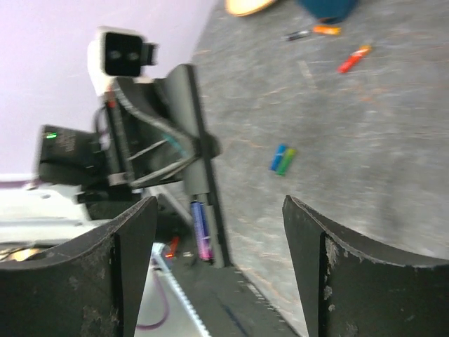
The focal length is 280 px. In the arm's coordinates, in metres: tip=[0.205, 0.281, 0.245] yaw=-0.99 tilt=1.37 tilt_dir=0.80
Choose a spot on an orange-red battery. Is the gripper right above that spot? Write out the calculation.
Orange-red battery: pixel (358, 55)
Where the gripper would land: (373, 241)
Error right in the image: about 0.036 m, ignoring height (the point only appears left of the landing spot because of the viewpoint)
Error up in the image: about 0.231 m
Image right, in the arm's axes = (cos(yaw), sin(yaw)) = (cos(-0.99), sin(-0.99)) = (0.549, -0.836)
Image up, in the arm's axes = (-sin(yaw), cos(yaw)) = (0.836, 0.549)
Move = error right * image right + error up * image up = 0.036 * (0.549, -0.836) + 0.231 * (0.836, 0.549) = (0.213, 0.097) m
Target = tip + move = (0.205, 0.281) + (0.213, 0.097) = (0.418, 0.378) m
Distance to move = sqrt(0.213^2 + 0.097^2) = 0.234 m
Lined up (within 0.02 m)? 0.234 >= 0.02, so no
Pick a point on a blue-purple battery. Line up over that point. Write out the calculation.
Blue-purple battery: pixel (198, 214)
Where the gripper would land: (373, 241)
Error right in the image: about -0.048 m
Error up in the image: about 0.007 m
Image right, in the arm's axes = (cos(yaw), sin(yaw)) = (cos(-0.99), sin(-0.99)) = (0.549, -0.836)
Image up, in the arm's axes = (-sin(yaw), cos(yaw)) = (0.836, 0.549)
Move = error right * image right + error up * image up = -0.048 * (0.549, -0.836) + 0.007 * (0.836, 0.549) = (-0.021, 0.044) m
Target = tip + move = (0.205, 0.281) + (-0.021, 0.044) = (0.184, 0.325) m
Distance to move = sqrt((-0.021)^2 + 0.044^2) = 0.049 m
Lined up already (within 0.02 m)? 0.049 >= 0.02, so no
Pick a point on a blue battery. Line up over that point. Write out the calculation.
Blue battery: pixel (281, 150)
Where the gripper would land: (373, 241)
Error right in the image: about -0.096 m
Error up in the image: about 0.141 m
Image right, in the arm's axes = (cos(yaw), sin(yaw)) = (cos(-0.99), sin(-0.99)) = (0.549, -0.836)
Image up, in the arm's axes = (-sin(yaw), cos(yaw)) = (0.836, 0.549)
Move = error right * image right + error up * image up = -0.096 * (0.549, -0.836) + 0.141 * (0.836, 0.549) = (0.065, 0.158) m
Target = tip + move = (0.205, 0.281) + (0.065, 0.158) = (0.270, 0.439) m
Distance to move = sqrt(0.065^2 + 0.158^2) = 0.171 m
Lined up already (within 0.02 m)? 0.171 >= 0.02, so no
